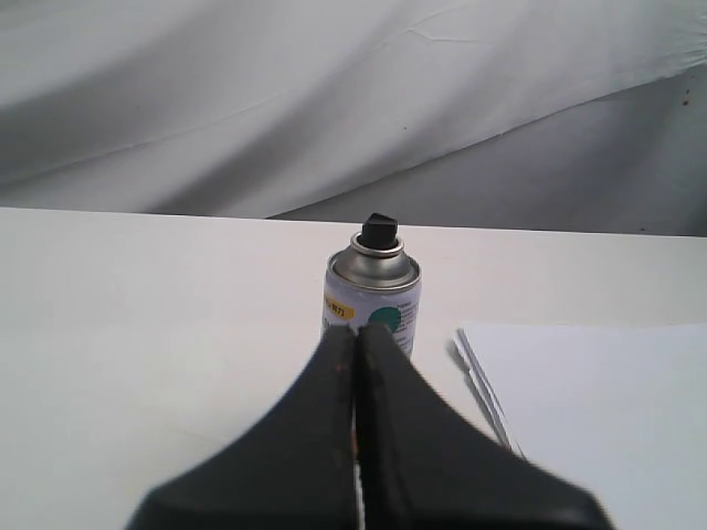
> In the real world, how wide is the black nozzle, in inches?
0.8 inches.
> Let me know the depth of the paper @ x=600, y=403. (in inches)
16.7 inches.
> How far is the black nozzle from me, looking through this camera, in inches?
12.5 inches.
